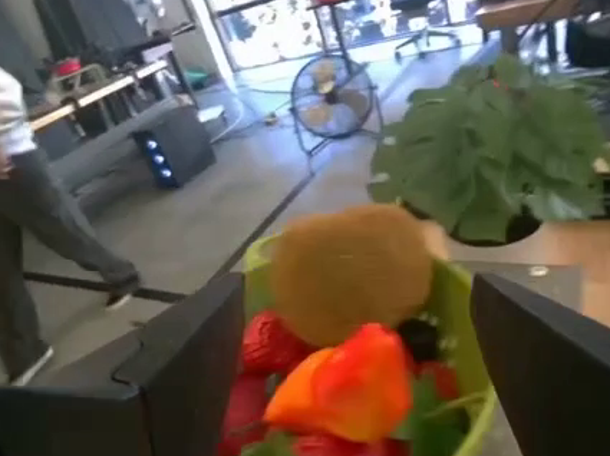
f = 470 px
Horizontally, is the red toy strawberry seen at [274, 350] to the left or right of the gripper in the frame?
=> left
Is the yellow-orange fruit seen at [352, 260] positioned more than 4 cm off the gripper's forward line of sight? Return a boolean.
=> false
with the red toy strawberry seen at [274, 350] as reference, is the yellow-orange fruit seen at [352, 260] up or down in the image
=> up
